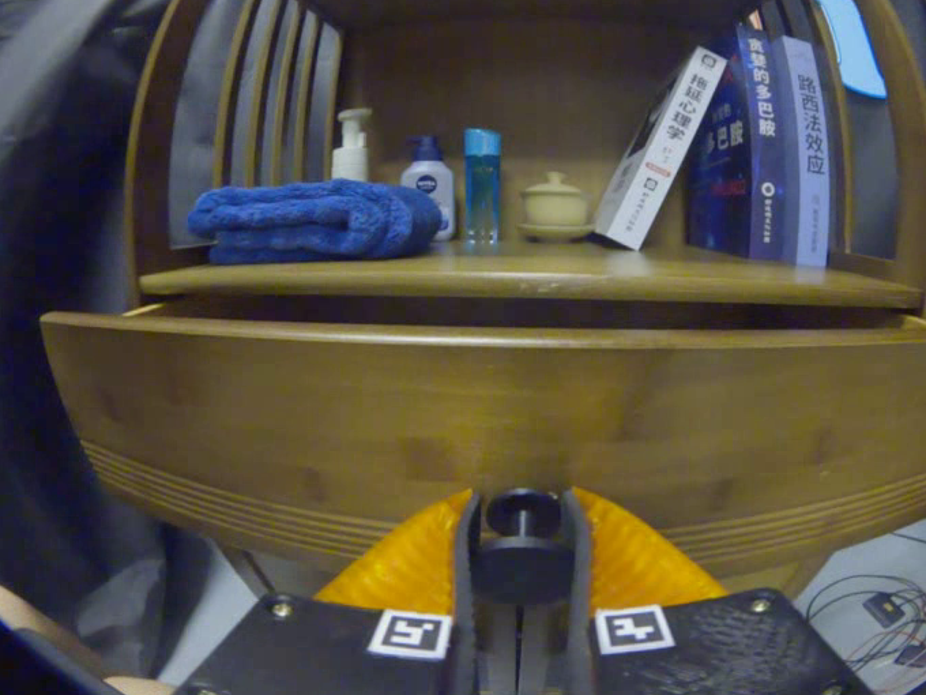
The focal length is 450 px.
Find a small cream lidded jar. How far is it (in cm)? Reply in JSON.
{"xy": [554, 206], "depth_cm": 42.6}
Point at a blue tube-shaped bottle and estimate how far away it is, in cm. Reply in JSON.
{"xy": [481, 181], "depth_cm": 44.2}
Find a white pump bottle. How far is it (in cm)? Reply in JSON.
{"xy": [352, 146], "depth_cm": 44.1}
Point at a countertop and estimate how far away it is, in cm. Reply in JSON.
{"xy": [530, 275], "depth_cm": 21.2}
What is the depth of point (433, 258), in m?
0.298
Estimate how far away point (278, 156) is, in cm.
37.2
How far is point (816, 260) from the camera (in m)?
0.324
